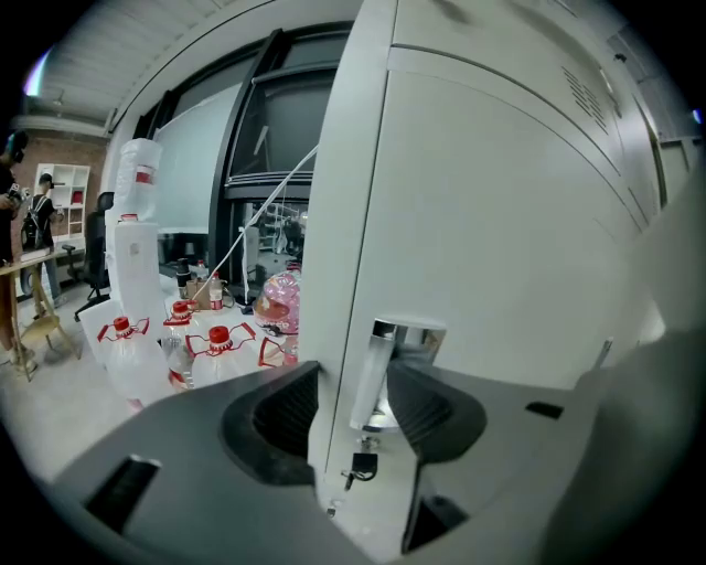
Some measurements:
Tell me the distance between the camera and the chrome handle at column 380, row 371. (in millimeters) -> 93 mm.
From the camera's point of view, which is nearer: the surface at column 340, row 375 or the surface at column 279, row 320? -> The surface at column 340, row 375.
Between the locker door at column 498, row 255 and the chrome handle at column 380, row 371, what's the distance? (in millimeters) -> 99 mm.
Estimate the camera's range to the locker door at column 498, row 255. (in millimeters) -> 80 mm.
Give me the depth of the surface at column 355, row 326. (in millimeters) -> 96 mm.
